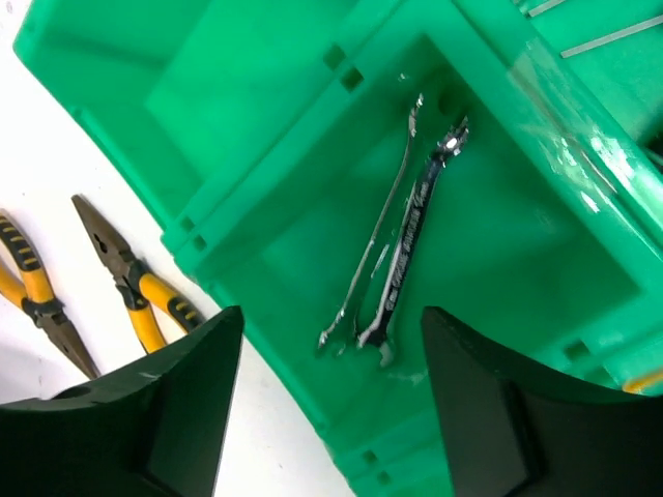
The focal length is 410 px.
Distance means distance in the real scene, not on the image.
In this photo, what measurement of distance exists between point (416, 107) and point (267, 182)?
0.085m

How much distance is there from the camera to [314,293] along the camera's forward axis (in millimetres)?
239

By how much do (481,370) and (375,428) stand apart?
0.092 meters

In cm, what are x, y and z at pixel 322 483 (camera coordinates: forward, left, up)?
(27.7, 1.0, -15.9)

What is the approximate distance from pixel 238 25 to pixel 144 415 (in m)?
0.211

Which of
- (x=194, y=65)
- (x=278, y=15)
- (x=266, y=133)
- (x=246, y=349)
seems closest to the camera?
(x=266, y=133)

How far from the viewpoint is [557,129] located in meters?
0.112

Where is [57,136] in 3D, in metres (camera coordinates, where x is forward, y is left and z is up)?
(0.289, 0.200, 0.083)

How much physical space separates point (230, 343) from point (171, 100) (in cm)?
17.9

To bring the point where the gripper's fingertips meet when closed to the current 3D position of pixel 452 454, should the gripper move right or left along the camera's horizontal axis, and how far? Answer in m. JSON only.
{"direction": "right", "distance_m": 0.034}

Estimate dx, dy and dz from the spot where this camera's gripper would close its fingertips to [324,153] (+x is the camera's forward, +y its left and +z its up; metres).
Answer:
(0.009, 0.003, 0.061)

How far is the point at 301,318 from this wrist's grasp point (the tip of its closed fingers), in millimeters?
90

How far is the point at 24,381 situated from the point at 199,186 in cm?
30.3

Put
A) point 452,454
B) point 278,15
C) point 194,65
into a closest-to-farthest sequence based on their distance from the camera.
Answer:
point 452,454 → point 278,15 → point 194,65

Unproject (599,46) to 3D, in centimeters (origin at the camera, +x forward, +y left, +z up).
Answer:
(16.4, -10.7, 8.3)

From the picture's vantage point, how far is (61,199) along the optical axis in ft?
0.994

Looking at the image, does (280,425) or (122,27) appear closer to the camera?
(122,27)

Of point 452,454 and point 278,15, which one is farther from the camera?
point 278,15

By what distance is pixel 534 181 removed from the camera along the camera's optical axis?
183mm

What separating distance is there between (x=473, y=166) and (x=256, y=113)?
0.395ft

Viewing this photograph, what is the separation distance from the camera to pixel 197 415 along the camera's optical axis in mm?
98

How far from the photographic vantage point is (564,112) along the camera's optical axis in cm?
11.0

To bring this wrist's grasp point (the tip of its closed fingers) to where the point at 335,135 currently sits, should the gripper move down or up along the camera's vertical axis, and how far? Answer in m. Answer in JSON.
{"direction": "up", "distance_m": 0.065}

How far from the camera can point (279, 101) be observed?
0.142 m

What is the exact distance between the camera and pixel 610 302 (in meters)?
0.120

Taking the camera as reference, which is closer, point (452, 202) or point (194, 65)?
point (452, 202)

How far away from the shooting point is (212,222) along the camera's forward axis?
162 mm
